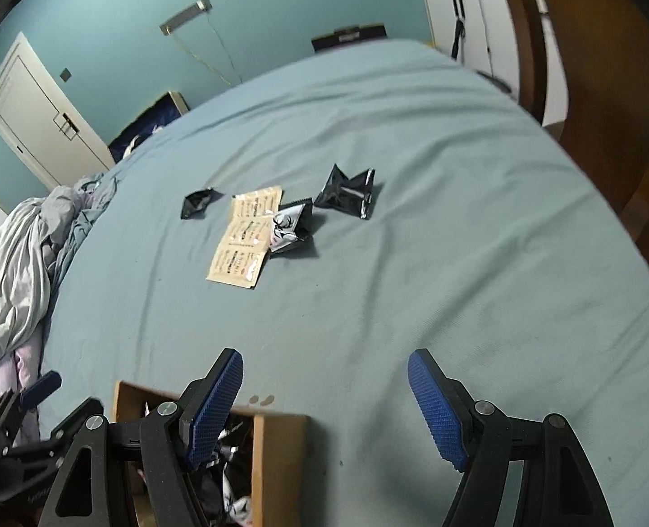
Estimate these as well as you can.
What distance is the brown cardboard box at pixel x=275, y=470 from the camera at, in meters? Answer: approximately 0.143 m
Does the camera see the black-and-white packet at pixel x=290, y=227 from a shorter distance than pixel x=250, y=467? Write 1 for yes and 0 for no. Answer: 0
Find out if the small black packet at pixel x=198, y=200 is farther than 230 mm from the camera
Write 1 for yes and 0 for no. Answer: 1
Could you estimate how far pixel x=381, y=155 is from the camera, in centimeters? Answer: approximately 34.1 cm
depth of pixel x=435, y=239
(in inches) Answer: approximately 10.0 in
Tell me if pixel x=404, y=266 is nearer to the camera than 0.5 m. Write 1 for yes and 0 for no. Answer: 1
